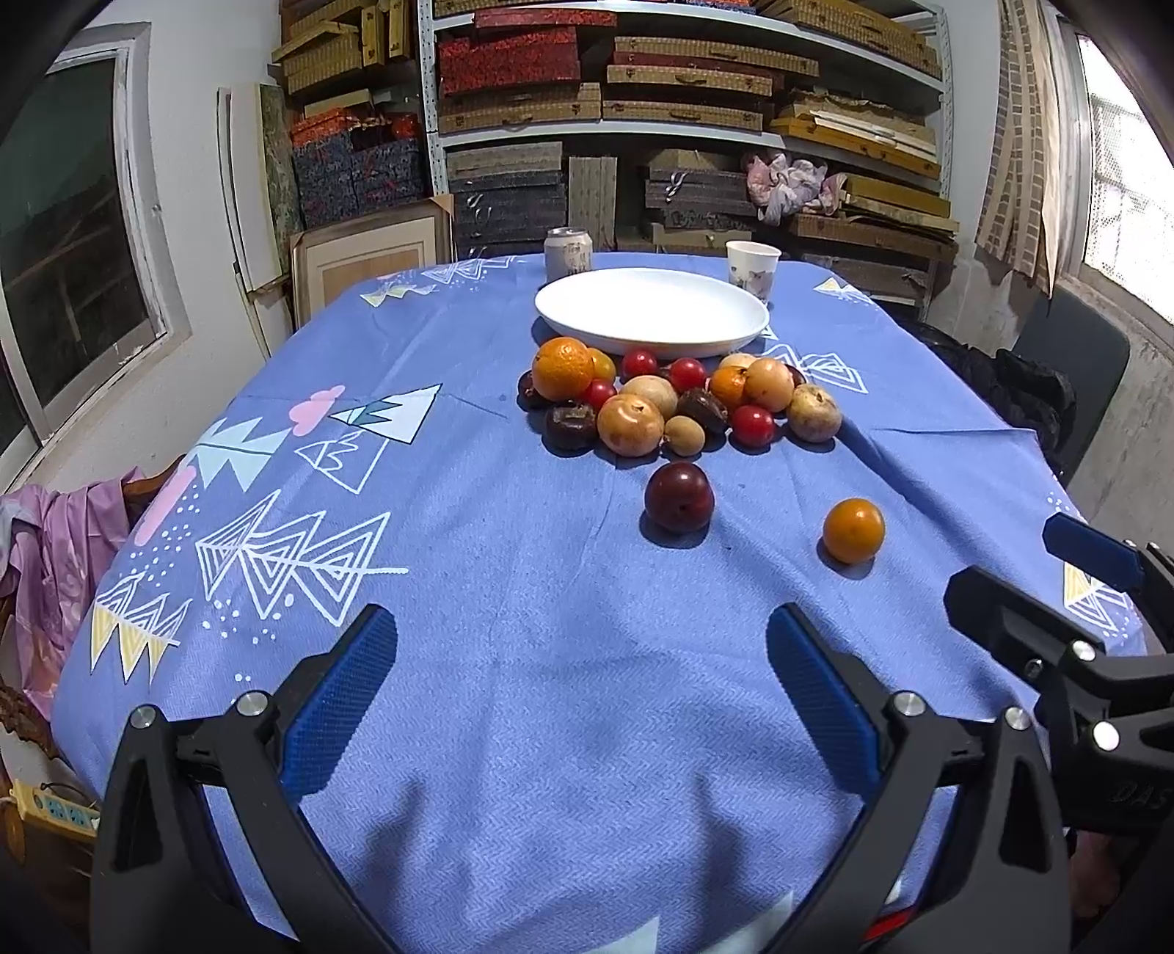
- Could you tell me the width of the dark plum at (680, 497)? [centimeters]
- 4.0 centimeters
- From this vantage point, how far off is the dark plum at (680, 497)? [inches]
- 9.5 inches
